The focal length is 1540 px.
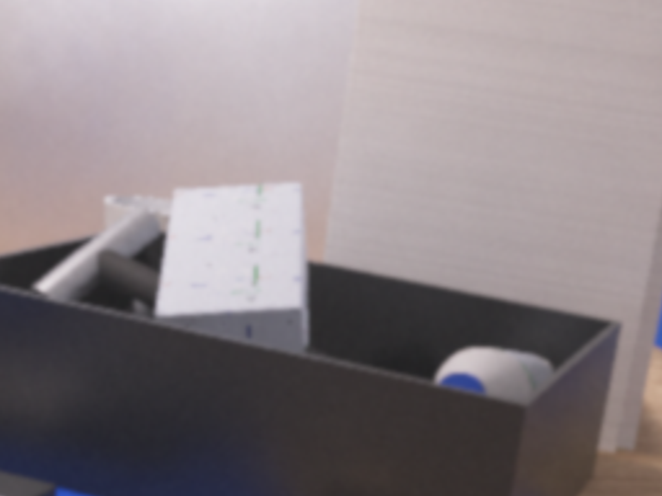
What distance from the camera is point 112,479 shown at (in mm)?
950

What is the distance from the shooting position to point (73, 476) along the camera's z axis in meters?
0.960

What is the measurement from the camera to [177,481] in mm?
935

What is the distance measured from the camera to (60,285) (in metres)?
1.055

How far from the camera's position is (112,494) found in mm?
952

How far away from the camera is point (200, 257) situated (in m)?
1.047
